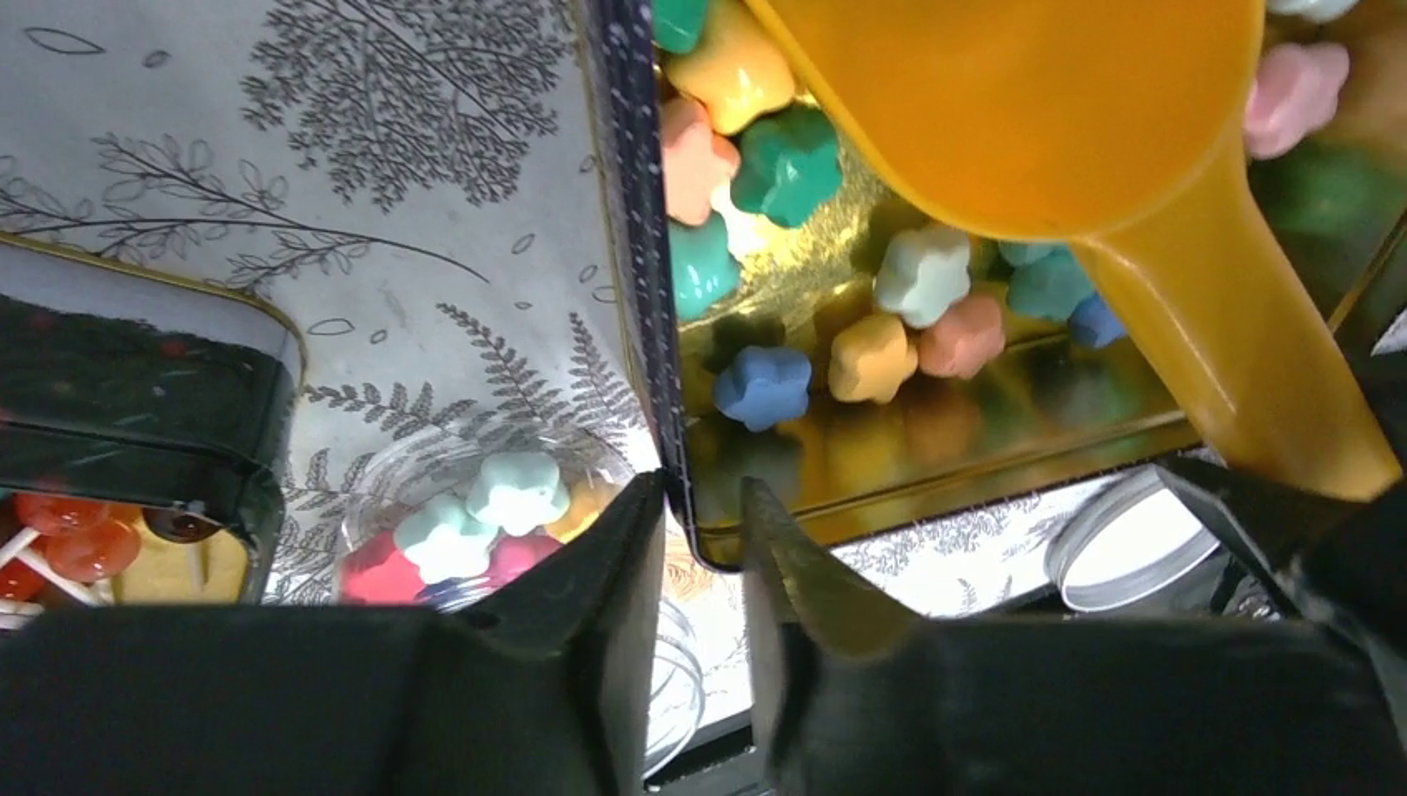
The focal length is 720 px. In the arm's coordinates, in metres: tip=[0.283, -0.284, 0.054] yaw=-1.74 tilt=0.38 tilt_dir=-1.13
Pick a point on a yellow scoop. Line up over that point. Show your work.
Yellow scoop: at (1037, 115)
Where the gripper would land: (647, 382)
Offset right in the image ≈ 0.055 m
Offset up in the image ≈ 0.074 m
Image right, in the arm's axes = (cos(yaw), sin(yaw)) = (cos(-1.74), sin(-1.74)) = (-0.168, -0.986)
Image up, in the arm's axes = (-sin(yaw), cos(yaw)) = (0.986, -0.168)
Move = offset right * image right + offset up * image up = 0.055 * (-0.168, -0.986) + 0.074 * (0.986, -0.168) = (0.064, -0.067) m
New position = tip + move = (0.283, -0.284) + (0.064, -0.067) = (0.347, -0.351) m
Length of the move = sqrt(0.064^2 + (-0.067)^2) = 0.093 m
Lined up already (within 0.02 m)? 0.093 >= 0.02, so no
